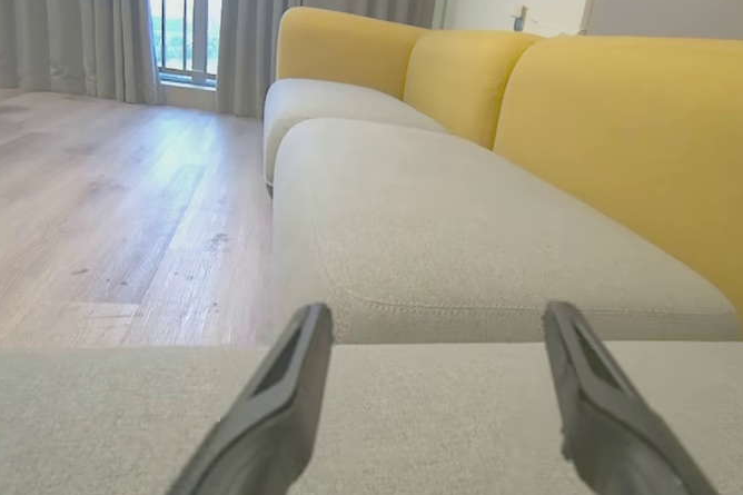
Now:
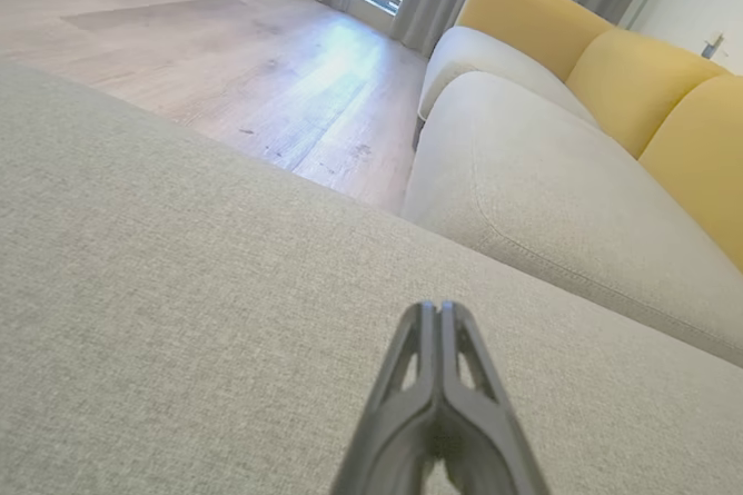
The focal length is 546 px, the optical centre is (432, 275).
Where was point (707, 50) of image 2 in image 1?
[517, 23]
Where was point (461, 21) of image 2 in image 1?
[279, 74]
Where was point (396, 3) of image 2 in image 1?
[212, 78]
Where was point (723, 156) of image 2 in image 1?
[566, 117]
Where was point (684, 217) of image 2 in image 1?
[552, 191]
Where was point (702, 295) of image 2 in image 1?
[593, 272]
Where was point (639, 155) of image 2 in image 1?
[491, 144]
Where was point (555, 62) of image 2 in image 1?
[385, 82]
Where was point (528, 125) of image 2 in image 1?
[366, 159]
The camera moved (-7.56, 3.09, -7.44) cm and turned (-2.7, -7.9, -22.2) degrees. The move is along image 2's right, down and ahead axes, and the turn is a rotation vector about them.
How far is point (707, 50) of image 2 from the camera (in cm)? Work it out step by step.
Match in image 1: (517, 23)
Lens distortion: small
Corrected for the turn = (517, 23) rotated by (2.7, 7.9, 22.2) degrees = (699, 49)
Shift in x = 699 - 707 = -8 px, too small to triangulate
Depth by eye: about 215.6 cm
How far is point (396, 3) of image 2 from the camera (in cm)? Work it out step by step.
Match in image 1: (212, 78)
Lens distortion: small
Corrected for the turn = (212, 78) rotated by (2.7, 7.9, 22.2) degrees = (383, 2)
Shift in x = 383 - 396 = -13 px
Pixels from centre = 383 - 432 = -49 px
Depth = (focal length * move right - pixels from centre * move ahead) / shift = (546 * (-7.56) - (-49) * (-7.44)) / (-13) = (-4127.76 - 364.56) / (-13) = -4492.32 / (-13) = 345.6 cm
